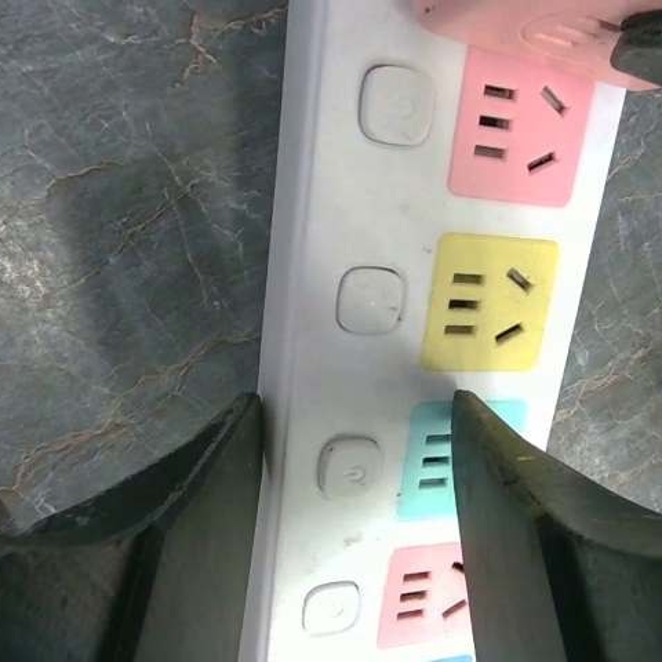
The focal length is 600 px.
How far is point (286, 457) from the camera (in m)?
0.14
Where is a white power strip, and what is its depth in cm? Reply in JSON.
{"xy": [368, 210], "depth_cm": 12.7}
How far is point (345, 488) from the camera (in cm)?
14.4
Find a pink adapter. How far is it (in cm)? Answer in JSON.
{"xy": [559, 33], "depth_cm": 10.7}
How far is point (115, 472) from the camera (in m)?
0.16
